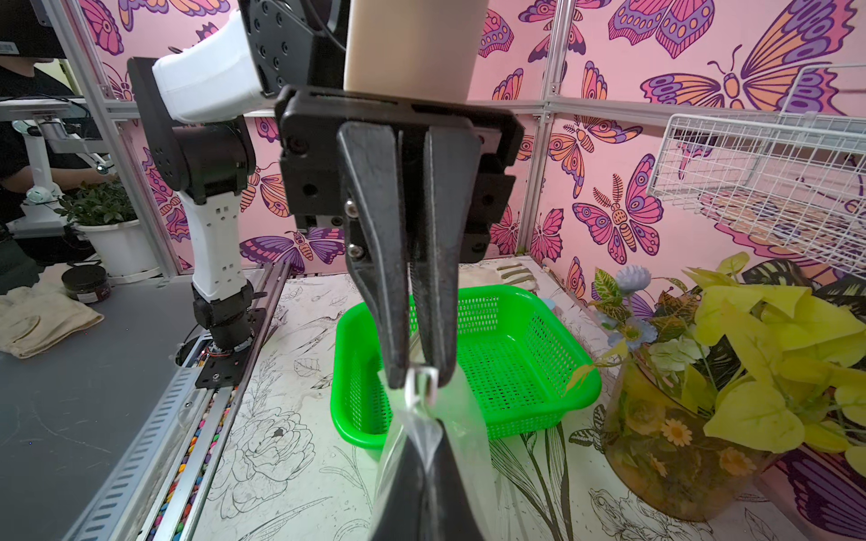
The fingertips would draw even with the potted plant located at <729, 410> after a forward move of 3.9 in.
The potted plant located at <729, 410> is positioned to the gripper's right.
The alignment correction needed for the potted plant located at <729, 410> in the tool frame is 9.0 in to the right and 4.2 in down.
